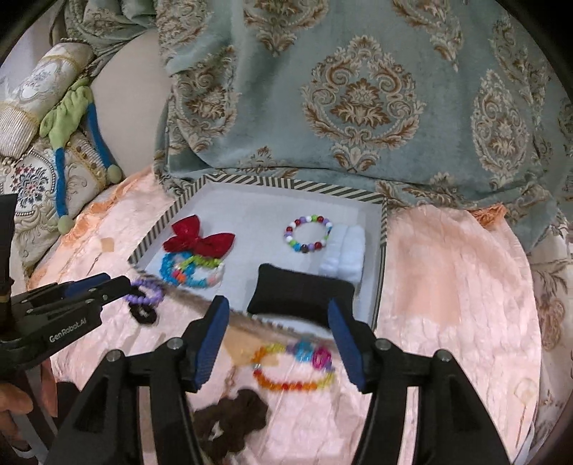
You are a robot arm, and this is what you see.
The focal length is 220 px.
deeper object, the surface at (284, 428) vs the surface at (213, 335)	surface at (284, 428)
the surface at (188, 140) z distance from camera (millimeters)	395
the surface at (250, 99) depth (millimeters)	334
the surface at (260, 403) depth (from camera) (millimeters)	145
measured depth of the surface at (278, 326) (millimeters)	189
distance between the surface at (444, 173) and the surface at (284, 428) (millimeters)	418
